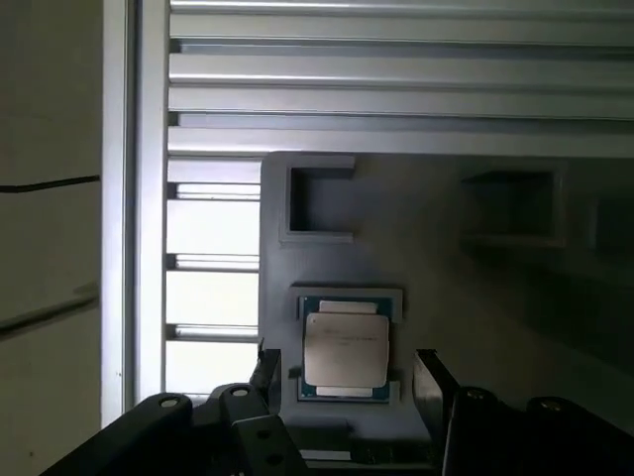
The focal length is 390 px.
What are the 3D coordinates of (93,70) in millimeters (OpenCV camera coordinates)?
(-599, -459, 1034)

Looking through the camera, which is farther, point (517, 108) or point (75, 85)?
point (75, 85)

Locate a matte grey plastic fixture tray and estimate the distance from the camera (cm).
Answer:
(415, 249), 20.9 cm

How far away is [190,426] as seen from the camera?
10.1 centimetres

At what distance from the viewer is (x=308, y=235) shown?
0.559 feet

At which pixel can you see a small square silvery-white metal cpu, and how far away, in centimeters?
(344,348), 19.7 centimeters

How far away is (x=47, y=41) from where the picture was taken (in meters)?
1.033

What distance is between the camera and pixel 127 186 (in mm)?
217

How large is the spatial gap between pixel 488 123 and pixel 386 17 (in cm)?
8.0

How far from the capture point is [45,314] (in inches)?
41.76

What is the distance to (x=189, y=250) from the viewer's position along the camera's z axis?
8.55 inches

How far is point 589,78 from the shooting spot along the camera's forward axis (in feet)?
0.692

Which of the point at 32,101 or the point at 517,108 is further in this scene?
the point at 32,101

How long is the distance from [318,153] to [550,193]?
0.114 m

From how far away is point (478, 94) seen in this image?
0.212m

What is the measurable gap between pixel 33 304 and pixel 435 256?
120.7cm

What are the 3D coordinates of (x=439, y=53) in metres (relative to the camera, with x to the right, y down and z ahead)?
(0.066, -0.103, 0.212)

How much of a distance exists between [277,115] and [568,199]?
16.3 cm
